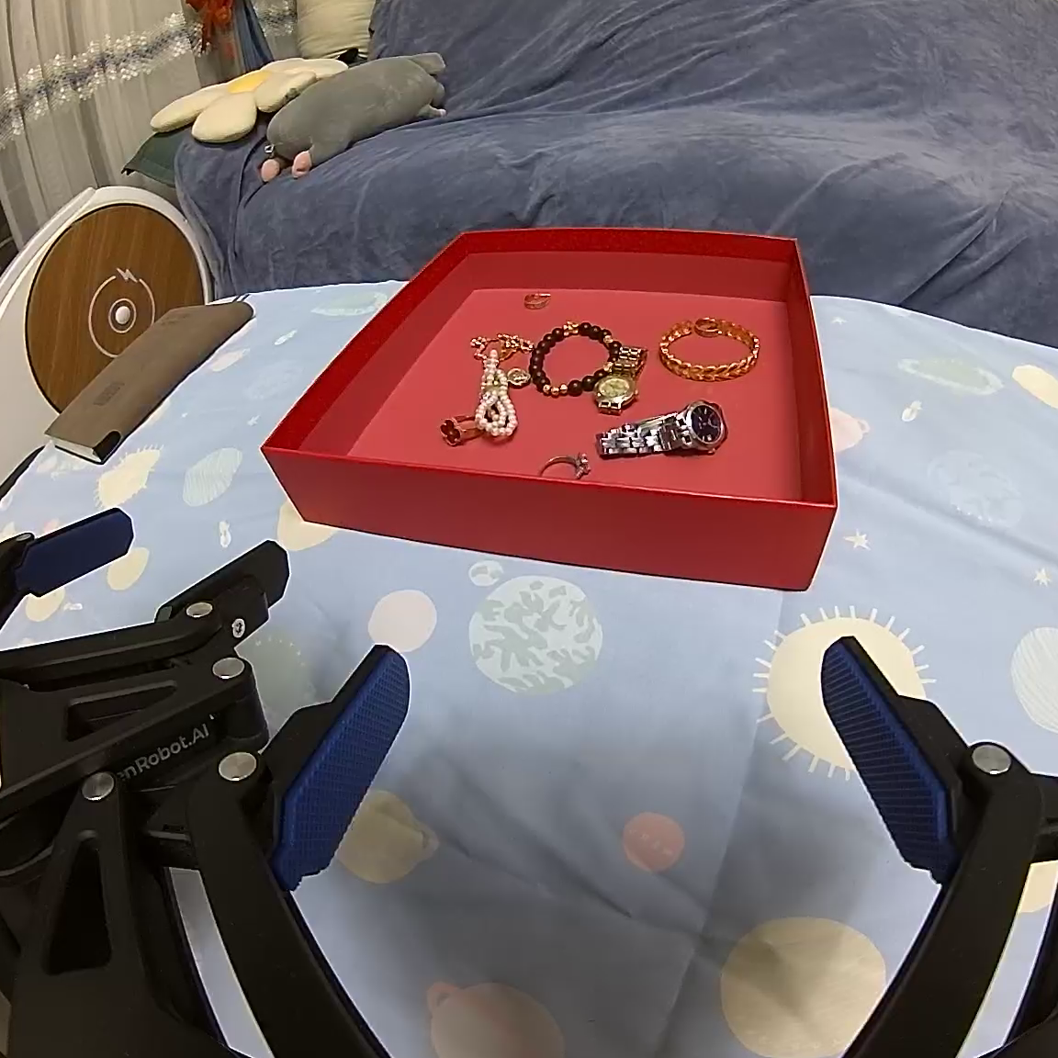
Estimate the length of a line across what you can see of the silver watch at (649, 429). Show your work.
Physical size ≈ 5.6 cm
Edge pixels: (609, 431), (725, 426)
Apparent size = √((725 − 609)² + (431 − 426)²) = 116 px
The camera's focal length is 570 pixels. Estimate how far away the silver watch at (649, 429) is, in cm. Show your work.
Depth = focal length × physical size / apparent size = 570 × 5.6 / 116 = 27.5 cm
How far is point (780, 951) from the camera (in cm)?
12.0
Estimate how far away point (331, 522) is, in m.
0.25
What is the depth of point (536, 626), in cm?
21.0
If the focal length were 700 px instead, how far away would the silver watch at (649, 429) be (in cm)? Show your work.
Depth = focal length × physical size / apparent size = 700 × 5.6 / 116 = 33.8 cm
